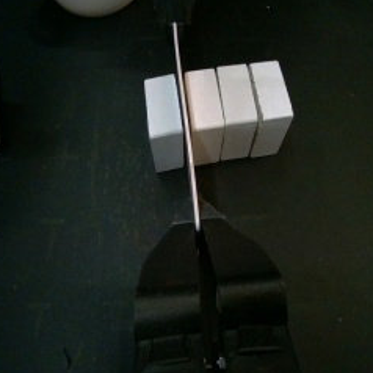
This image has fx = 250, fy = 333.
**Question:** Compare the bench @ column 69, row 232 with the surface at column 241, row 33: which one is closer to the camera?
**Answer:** the bench @ column 69, row 232

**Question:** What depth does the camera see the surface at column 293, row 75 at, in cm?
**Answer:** 17.4 centimetres

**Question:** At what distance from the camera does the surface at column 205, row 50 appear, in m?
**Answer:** 0.184 metres

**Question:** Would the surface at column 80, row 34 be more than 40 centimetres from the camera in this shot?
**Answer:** nope

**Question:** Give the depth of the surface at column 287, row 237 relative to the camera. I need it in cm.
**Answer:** 14.3 centimetres

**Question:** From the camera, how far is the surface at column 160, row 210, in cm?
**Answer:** 15.1 centimetres

